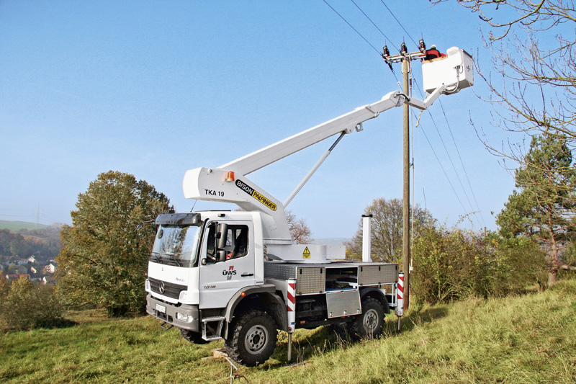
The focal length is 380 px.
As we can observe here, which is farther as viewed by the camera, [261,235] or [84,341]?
[84,341]

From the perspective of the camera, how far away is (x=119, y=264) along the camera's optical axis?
28141mm

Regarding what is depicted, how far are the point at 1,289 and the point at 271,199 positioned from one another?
2980 cm

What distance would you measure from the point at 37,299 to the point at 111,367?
11.7 metres

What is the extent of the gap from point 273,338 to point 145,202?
26.0 meters

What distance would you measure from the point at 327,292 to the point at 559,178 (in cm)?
484

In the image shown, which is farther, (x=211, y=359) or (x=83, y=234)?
(x=83, y=234)

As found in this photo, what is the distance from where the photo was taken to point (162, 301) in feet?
24.0

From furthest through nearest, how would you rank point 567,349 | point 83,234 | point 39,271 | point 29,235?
point 29,235 → point 39,271 → point 83,234 → point 567,349

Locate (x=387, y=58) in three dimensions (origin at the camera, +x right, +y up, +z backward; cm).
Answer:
(364, 490, -1388)

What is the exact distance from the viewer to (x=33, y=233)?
3125 inches

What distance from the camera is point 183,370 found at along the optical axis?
6965 mm

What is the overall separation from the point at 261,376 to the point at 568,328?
5706 mm

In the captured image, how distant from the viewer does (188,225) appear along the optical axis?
714 cm

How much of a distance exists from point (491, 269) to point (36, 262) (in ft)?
217

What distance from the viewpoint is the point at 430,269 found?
1384 centimetres

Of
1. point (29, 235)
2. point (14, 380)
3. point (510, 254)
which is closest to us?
point (14, 380)

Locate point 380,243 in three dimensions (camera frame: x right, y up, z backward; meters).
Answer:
(8.79, -4.86, -35.88)

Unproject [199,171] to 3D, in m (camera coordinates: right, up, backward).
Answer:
(-1.73, 0.39, -7.39)

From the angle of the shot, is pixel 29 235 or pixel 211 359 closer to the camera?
pixel 211 359

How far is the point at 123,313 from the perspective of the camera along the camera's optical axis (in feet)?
95.3

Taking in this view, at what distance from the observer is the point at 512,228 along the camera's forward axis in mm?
27062

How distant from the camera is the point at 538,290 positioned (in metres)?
15.1
